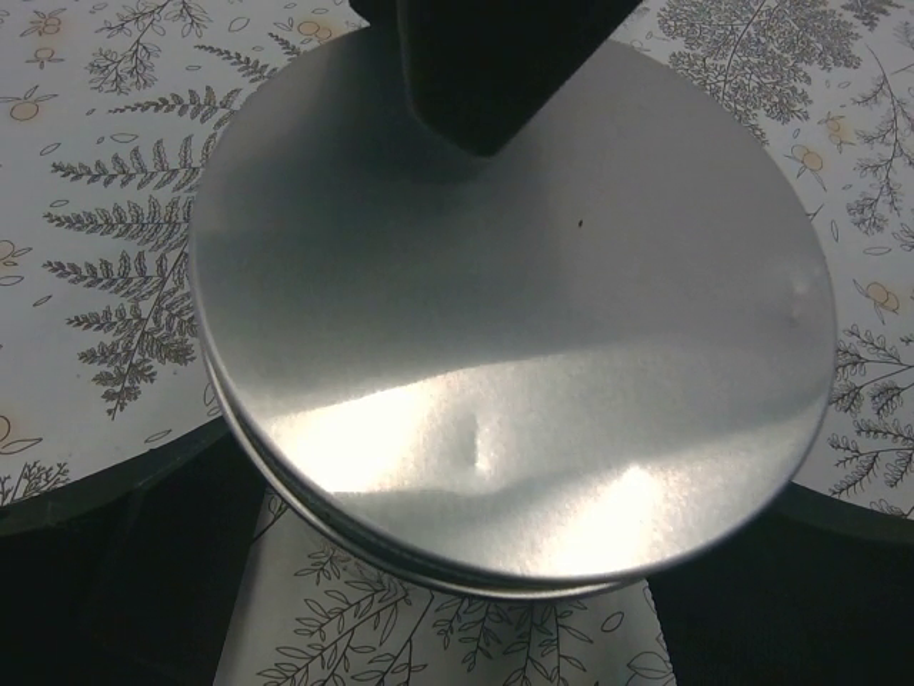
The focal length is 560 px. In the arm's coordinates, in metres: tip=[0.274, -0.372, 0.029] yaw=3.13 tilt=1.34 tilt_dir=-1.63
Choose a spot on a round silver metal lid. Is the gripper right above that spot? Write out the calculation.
Round silver metal lid: pixel (540, 363)
Where the gripper would land: (440, 416)
Gap right in the picture ≈ -0.003 m
Gap up in the picture ≈ -0.023 m (measured in the arm's xy plane; from this camera angle, the point appears above the landing spot)
Picture right, in the arm's axes = (cos(yaw), sin(yaw)) = (cos(3.13), sin(3.13)) = (-1.000, 0.012)
Picture up, in the arm's axes = (-sin(yaw), cos(yaw)) = (-0.012, -1.000)
Move = gap right × picture right + gap up × picture up = -0.003 × (-1.000, 0.012) + (-0.023) × (-0.012, -1.000) = (0.003, 0.023) m
Target = tip + move = (0.274, -0.372) + (0.003, 0.023) = (0.277, -0.349) m
Length of the move = √(0.003² + 0.023²) = 0.023 m
Lined up (within 0.02 m)? 0.023 ≥ 0.02, so no
